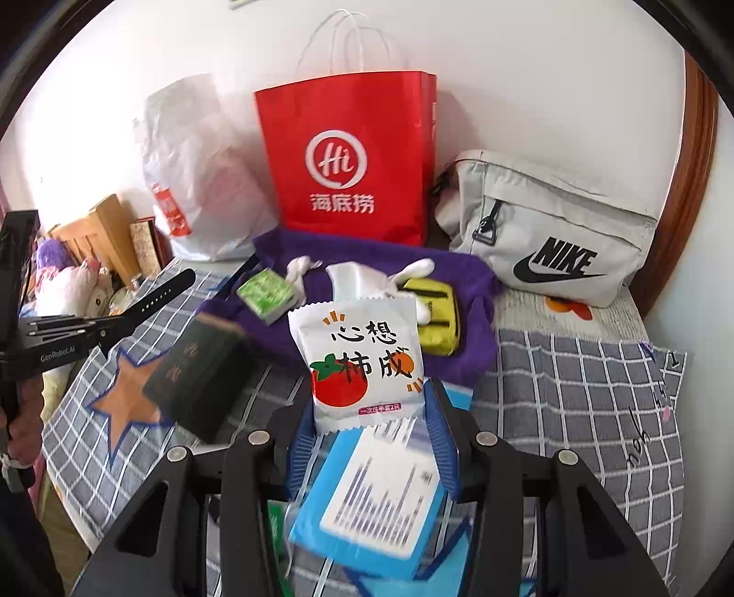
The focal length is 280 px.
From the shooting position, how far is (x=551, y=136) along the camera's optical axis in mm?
318

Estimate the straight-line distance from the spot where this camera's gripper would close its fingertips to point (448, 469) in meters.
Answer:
0.062

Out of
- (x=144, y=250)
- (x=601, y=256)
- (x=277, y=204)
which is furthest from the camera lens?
(x=144, y=250)

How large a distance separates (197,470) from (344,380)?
6.4 cm

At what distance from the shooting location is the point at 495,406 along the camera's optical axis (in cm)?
25.6

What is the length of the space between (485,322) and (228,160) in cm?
43.7

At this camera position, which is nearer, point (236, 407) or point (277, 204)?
point (236, 407)

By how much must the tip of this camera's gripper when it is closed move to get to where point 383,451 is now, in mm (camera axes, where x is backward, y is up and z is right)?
(-54, -61, 6)

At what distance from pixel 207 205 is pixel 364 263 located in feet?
0.846

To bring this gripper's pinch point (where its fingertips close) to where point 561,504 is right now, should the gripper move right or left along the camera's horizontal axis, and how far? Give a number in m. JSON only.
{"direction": "right", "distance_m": 0.045}

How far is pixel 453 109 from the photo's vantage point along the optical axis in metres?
0.340

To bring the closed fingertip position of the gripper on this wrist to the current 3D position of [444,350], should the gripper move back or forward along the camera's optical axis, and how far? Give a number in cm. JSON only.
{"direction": "forward", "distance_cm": 15.4}

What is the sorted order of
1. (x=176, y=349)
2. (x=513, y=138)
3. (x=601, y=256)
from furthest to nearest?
(x=513, y=138) → (x=601, y=256) → (x=176, y=349)

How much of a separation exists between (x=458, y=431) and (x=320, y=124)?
0.366 metres

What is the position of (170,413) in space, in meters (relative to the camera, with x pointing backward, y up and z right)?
(-0.197, -0.091, -0.184)

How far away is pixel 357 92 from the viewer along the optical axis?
26.1 centimetres

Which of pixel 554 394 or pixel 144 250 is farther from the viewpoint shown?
pixel 144 250

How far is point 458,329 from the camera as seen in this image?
0.300m

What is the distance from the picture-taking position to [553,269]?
1.055 ft

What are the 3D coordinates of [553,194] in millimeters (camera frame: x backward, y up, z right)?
(-283, 151, 228)

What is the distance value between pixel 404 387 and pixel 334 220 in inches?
13.57

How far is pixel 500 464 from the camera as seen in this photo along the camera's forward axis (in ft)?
0.203

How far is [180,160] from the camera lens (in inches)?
11.45

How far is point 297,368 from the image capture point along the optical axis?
0.940ft

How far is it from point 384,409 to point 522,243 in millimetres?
313

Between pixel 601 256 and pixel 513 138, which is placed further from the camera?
pixel 513 138

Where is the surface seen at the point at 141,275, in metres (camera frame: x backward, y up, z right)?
(-0.595, 0.105, -0.657)
